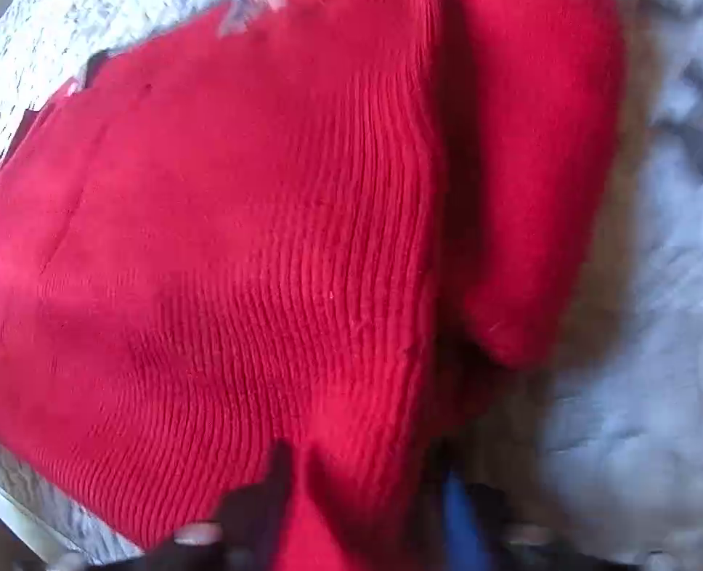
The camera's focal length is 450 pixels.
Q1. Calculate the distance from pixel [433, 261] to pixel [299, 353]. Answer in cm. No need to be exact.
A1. 5 centimetres

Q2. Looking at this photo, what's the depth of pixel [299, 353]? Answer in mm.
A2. 125 millimetres

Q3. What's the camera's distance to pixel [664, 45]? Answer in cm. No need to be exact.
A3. 13 centimetres

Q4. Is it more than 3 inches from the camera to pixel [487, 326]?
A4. Yep

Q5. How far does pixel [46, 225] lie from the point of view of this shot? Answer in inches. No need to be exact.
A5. 9 inches

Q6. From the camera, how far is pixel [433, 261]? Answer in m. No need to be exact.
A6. 0.11 metres

